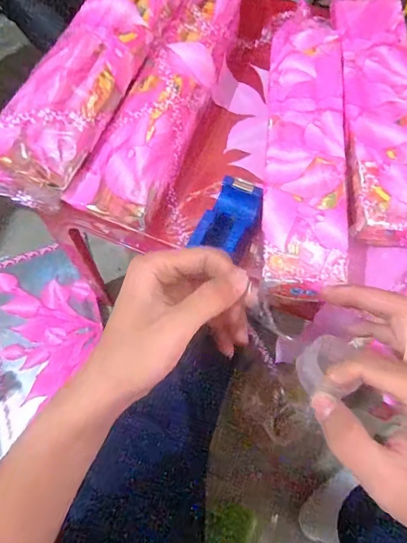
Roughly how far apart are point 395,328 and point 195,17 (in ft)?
1.518

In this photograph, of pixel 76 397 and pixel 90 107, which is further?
pixel 90 107

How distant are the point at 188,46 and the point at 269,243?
0.270 metres

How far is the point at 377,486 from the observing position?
222mm

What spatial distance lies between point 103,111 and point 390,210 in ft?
1.079

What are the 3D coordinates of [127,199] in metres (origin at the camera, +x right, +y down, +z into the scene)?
(-0.081, -0.079, 0.447)

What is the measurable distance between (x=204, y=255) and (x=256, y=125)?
314mm

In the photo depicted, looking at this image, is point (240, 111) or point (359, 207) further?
point (240, 111)

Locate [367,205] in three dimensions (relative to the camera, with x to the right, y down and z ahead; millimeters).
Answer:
(171, -70, 412)

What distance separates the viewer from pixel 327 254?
0.404m

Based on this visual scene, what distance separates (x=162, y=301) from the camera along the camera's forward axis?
0.899 feet

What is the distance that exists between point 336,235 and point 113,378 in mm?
261

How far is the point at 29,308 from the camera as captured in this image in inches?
39.03

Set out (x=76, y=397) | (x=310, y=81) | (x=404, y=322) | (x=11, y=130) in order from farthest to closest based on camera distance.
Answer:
(x=310, y=81) > (x=11, y=130) > (x=76, y=397) > (x=404, y=322)

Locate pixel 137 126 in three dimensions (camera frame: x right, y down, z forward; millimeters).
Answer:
(-73, -164, 460)

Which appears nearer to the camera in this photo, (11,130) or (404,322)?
(404,322)

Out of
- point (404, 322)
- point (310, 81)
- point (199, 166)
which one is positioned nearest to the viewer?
point (404, 322)

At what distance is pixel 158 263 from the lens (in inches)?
10.93

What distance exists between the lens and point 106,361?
0.271 m

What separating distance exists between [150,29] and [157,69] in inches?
1.70

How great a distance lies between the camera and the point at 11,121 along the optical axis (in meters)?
0.412

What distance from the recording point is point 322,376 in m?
0.250

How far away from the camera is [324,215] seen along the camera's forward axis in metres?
0.405
